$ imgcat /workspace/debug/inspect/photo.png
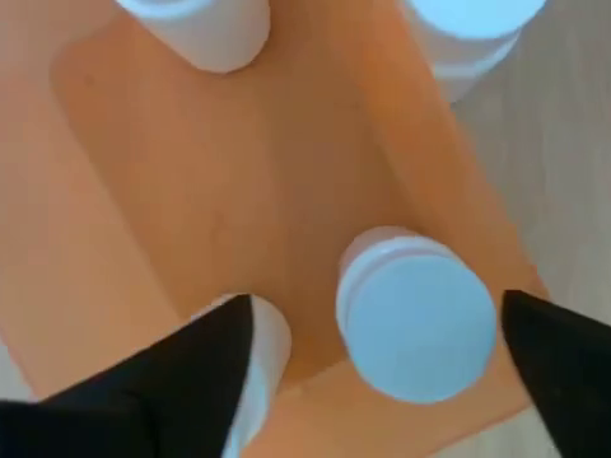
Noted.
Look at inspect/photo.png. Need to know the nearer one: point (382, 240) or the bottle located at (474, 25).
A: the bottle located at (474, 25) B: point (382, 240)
A
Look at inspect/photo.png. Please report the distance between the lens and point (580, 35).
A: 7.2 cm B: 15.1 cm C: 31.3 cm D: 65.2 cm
B
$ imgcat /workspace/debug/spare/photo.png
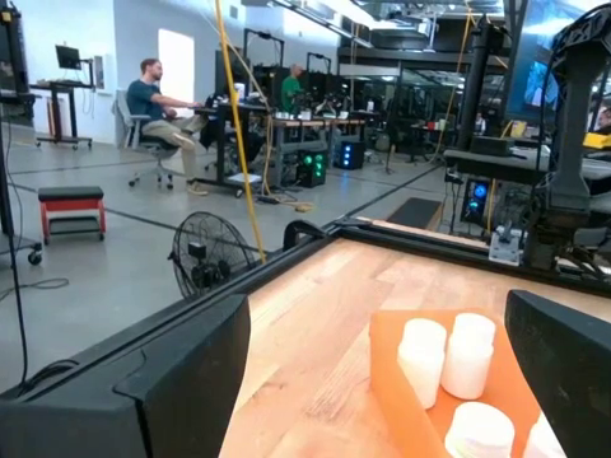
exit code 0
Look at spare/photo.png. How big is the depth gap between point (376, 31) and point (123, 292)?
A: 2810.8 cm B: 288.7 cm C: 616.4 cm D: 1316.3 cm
B
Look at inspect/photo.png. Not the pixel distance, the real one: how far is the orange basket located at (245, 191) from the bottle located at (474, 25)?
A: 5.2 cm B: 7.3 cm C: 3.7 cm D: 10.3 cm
D
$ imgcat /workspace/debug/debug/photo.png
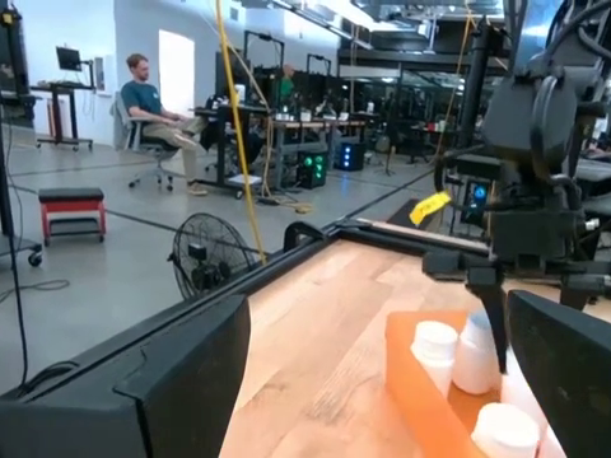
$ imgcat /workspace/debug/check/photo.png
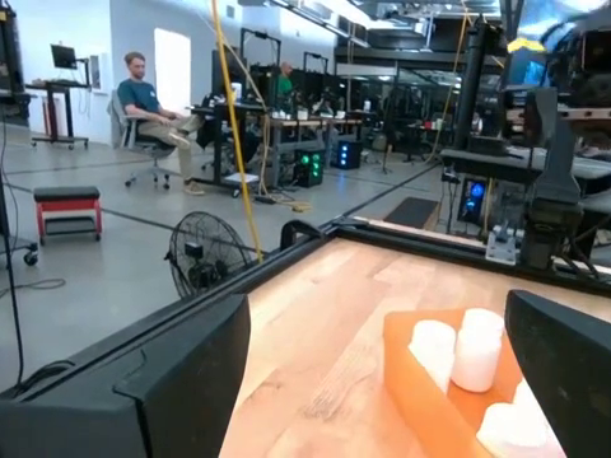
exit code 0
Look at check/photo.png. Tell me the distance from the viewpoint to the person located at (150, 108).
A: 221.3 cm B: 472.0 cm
B
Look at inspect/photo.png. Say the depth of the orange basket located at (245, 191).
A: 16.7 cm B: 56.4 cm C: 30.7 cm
A
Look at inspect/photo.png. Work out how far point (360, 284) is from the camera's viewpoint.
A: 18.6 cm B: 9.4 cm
B
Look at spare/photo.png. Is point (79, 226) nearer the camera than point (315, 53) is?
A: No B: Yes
B
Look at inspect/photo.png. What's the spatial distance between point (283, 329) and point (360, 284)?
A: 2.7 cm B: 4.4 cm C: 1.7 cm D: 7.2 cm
D
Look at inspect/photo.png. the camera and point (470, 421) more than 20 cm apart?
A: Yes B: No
B
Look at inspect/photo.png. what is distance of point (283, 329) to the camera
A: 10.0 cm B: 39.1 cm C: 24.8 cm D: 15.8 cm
D
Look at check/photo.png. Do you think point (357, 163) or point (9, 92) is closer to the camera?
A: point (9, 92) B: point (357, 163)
A
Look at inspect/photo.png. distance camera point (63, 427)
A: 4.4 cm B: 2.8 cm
A
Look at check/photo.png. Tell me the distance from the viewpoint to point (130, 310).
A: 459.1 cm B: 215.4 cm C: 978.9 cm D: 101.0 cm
B
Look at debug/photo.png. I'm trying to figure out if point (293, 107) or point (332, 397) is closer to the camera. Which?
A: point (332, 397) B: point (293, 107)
A
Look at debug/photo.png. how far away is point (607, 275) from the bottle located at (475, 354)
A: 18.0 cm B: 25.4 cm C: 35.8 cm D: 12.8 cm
D
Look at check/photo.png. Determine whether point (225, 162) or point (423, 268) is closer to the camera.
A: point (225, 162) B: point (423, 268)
B
